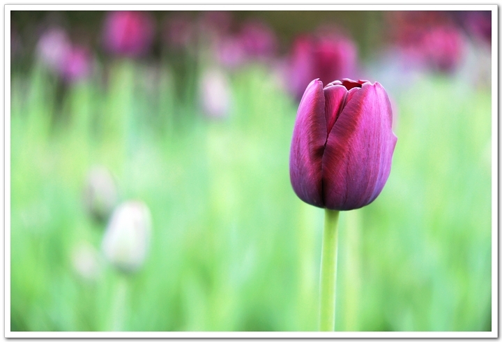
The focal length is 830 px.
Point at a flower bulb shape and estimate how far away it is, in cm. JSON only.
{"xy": [342, 144], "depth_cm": 39.5}
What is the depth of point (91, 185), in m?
0.565
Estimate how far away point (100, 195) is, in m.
0.562
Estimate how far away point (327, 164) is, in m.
0.397
